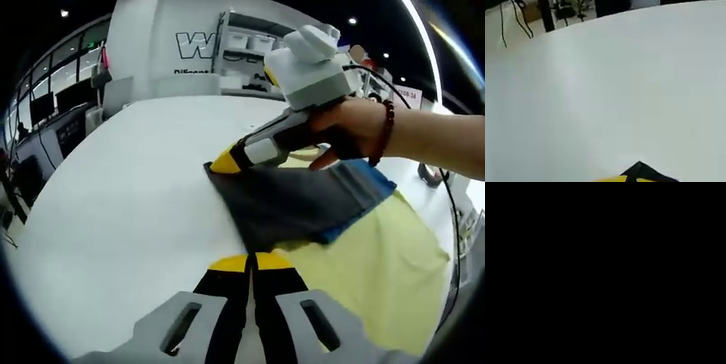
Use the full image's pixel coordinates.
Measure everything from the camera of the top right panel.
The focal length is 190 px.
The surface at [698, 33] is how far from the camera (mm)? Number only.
298
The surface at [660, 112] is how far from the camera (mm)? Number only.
172
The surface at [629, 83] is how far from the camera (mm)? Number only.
212
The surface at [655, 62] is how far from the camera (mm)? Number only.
241
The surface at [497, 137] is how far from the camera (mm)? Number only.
174
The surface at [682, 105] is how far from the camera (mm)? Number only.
174
